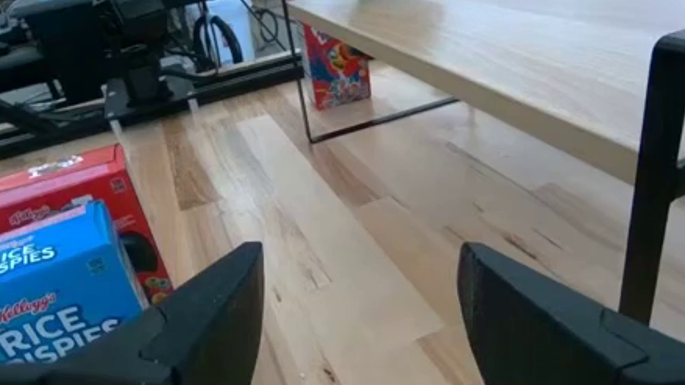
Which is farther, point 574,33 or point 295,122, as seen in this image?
point 295,122

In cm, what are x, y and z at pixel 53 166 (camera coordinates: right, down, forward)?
(-16.9, -1.5, 28.4)

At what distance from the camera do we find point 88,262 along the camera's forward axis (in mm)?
206

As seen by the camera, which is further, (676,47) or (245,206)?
(245,206)

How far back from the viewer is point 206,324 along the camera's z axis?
2.70 inches

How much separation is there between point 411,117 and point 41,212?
1.280 feet

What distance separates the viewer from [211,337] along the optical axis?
7.1 centimetres

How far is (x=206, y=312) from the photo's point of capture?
72 millimetres

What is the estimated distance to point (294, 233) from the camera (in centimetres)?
39.1

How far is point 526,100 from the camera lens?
0.194 m

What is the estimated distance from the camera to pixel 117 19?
2.116 feet

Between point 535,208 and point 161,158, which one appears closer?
point 535,208

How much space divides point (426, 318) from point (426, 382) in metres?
0.045

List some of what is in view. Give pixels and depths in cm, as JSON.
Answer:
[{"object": "shelf", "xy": [560, 36], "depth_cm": 25.9}]

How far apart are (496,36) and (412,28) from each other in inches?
2.29

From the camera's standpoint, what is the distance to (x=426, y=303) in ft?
1.030

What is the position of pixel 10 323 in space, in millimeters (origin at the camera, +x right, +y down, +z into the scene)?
(-137, 54, 200)

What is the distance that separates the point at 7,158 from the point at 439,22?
0.679m
